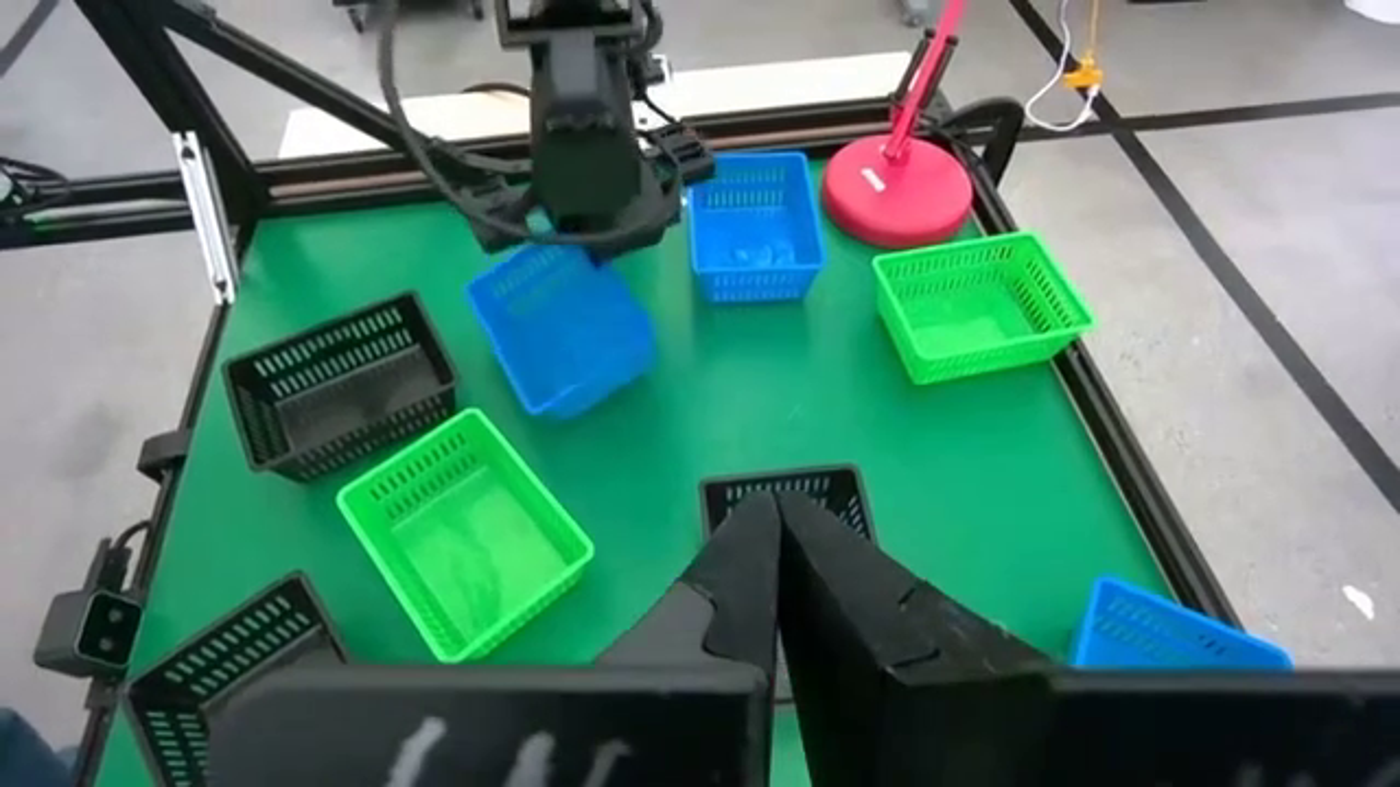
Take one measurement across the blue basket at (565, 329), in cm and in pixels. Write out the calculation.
Physical size ≈ 13.1 cm
Edges: (499, 363), (627, 283)
Size in the image = √((627 - 499)² + (363 - 283)²) = 151 px
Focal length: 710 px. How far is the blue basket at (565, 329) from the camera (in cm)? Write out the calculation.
Distance = focal length × physical size / size in the image = 710 × 13.1 / 151 = 61.6 cm
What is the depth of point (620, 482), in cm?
54.5
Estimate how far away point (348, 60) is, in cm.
233.3
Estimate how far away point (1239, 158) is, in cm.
206.2
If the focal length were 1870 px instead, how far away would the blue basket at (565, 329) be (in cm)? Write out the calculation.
Distance = focal length × physical size / size in the image = 1870 × 13.1 / 151 = 162.2 cm
